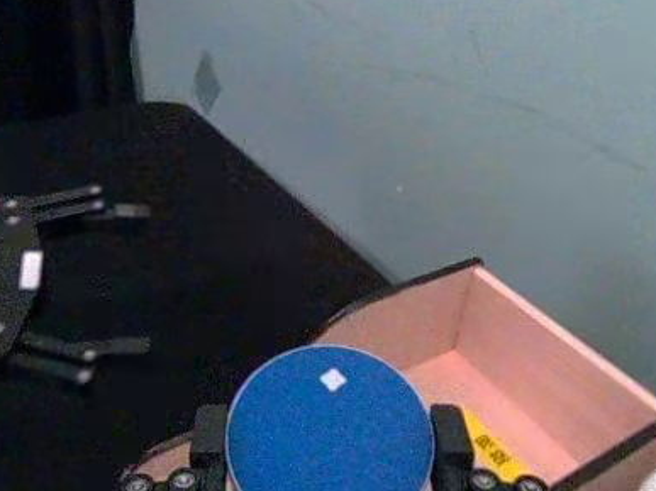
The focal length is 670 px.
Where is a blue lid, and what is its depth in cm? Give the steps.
Position in the image: (329, 435)
Opposite edges: (226, 443), (433, 443)
Apparent size = 433 - 226 = 207 px
True size ~ 4.7 cm
Distance from the camera = focal length * true size / apparent size = 670 * 4.7 / 207 = 15.2 cm
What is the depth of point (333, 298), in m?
0.526
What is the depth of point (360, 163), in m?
0.551
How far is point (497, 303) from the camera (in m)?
0.317
